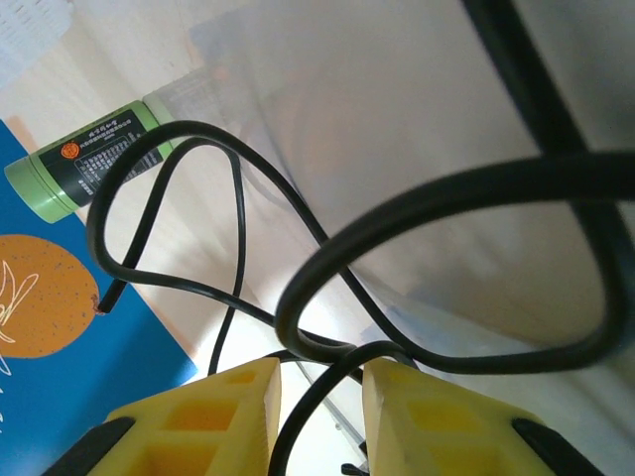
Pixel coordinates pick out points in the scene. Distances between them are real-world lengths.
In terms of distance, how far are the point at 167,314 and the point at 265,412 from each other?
52.6 cm

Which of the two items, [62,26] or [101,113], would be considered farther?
[101,113]

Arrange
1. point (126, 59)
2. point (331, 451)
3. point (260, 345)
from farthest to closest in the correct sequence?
point (331, 451) > point (260, 345) > point (126, 59)

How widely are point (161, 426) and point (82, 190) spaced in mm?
274

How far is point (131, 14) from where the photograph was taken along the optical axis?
16.6 cm

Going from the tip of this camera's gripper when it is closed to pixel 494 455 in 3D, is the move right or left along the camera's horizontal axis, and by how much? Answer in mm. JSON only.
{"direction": "right", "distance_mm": 26}

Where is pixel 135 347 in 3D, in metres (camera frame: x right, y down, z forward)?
(-0.251, 0.153, 0.540)

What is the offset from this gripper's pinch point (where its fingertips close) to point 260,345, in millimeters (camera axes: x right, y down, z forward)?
(-87, 134, 513)

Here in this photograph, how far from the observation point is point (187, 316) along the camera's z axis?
1.848ft

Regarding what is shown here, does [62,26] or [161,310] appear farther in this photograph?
[161,310]

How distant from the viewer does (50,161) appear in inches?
10.70

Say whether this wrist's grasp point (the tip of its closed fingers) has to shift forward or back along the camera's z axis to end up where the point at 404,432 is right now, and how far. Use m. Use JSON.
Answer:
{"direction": "back", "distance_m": 0.033}

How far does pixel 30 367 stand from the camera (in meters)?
0.494

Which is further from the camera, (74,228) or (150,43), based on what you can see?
(74,228)

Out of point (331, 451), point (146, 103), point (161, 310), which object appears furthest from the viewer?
point (331, 451)

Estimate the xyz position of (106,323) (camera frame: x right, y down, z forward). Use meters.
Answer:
(-0.282, 0.116, 0.523)

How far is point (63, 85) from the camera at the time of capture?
0.472 meters

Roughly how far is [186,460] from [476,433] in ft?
0.150

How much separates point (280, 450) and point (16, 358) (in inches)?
22.14

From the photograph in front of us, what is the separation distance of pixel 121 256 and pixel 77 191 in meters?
0.259

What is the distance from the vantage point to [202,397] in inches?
2.83

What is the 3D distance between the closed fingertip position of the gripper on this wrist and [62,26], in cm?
35.2

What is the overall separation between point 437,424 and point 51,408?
1.983 ft

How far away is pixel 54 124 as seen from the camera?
47.2 centimetres

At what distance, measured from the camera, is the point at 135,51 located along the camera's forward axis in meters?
0.203

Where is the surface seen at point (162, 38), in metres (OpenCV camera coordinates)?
(-0.058, -0.076, 0.146)

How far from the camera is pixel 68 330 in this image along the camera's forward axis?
506 mm
